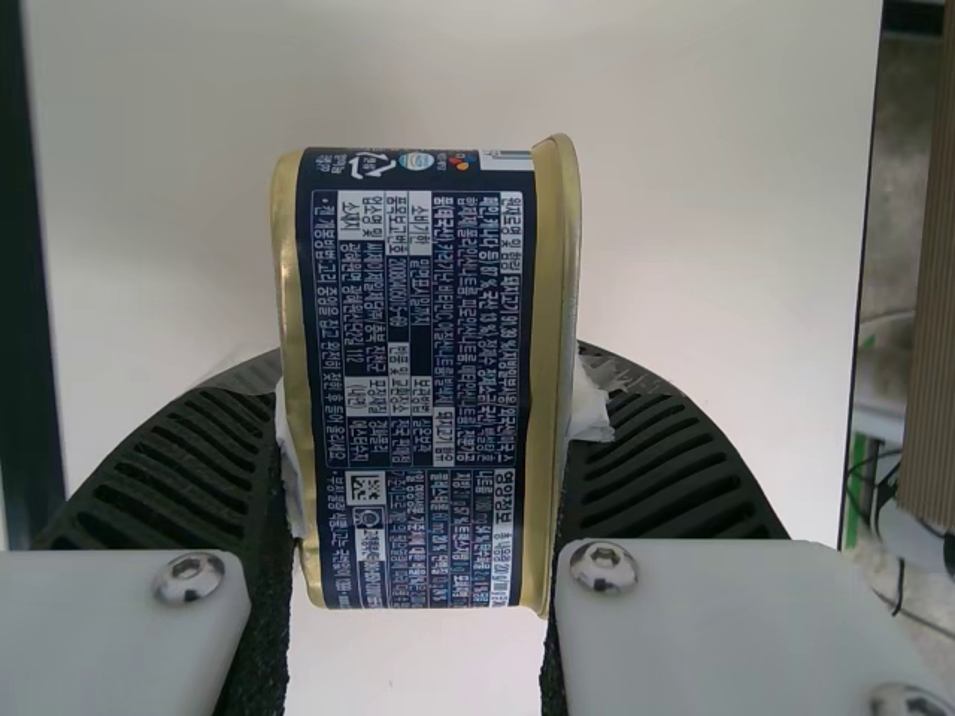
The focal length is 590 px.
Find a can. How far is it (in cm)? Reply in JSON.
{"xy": [426, 261], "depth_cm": 8.7}
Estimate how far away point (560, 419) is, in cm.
9.4
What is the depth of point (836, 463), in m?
0.25
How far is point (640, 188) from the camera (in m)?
0.21
